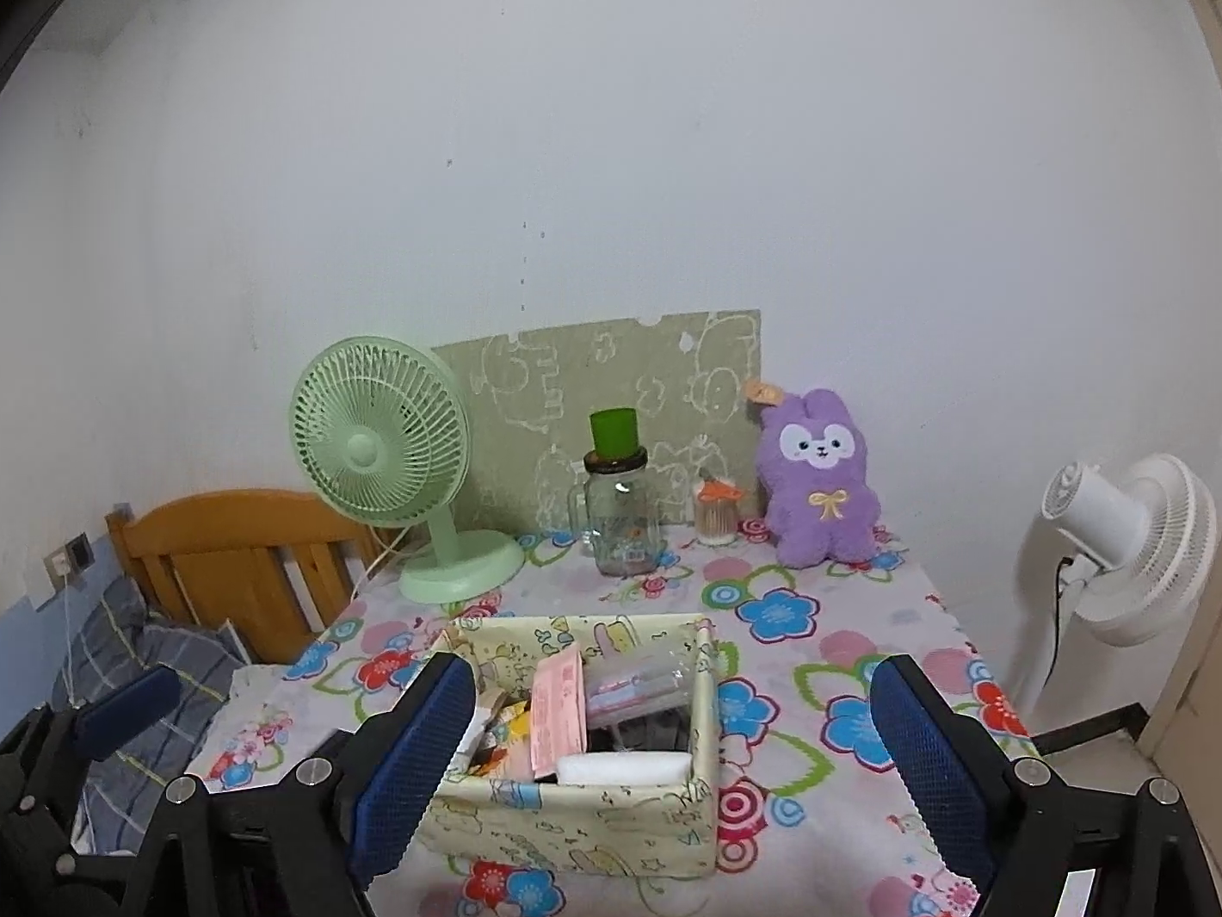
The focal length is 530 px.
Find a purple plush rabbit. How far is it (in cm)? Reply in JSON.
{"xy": [818, 480], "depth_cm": 57.7}
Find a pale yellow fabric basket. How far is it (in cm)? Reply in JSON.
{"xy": [582, 829], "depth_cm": 24.0}
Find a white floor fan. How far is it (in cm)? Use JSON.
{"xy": [1124, 545], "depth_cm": 52.0}
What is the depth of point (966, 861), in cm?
6.4
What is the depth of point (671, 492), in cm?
72.0
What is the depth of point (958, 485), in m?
0.70
